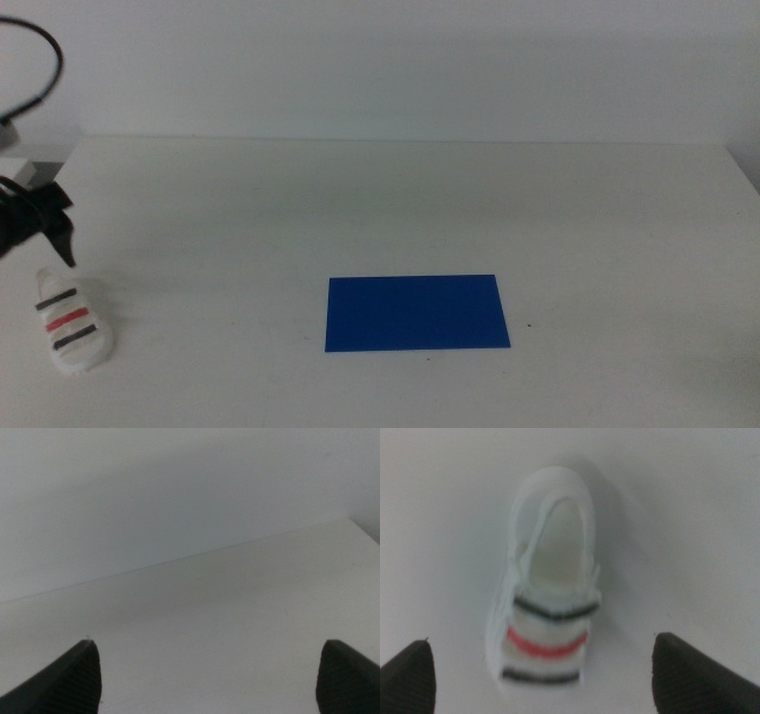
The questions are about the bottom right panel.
Q1. Along the approach direction, how far must the gripper still advance to reach the shoe @ column 544, row 607? Say it as you would aloud.
A1. Five centimetres

